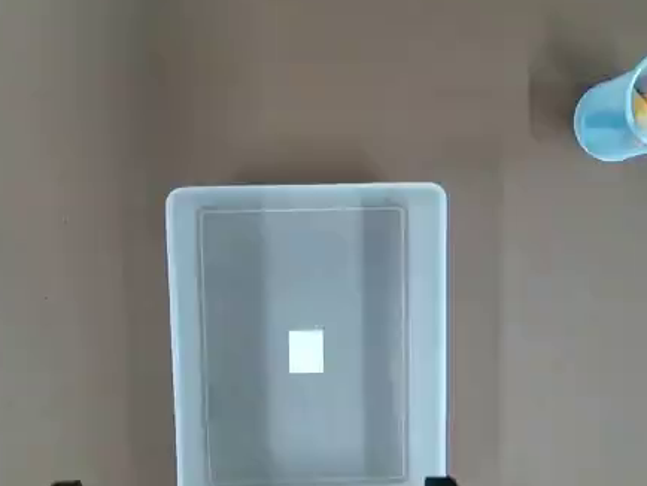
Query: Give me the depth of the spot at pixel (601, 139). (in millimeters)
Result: 578 mm.
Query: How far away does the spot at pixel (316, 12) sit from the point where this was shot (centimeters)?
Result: 58.9 cm.
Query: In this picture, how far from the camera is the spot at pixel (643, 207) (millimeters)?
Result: 618 mm.
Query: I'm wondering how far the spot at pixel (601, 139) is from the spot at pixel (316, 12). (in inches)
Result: 12.0 in.
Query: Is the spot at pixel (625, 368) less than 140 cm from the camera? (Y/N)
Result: Y.
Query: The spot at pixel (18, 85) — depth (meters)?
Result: 0.568 m.
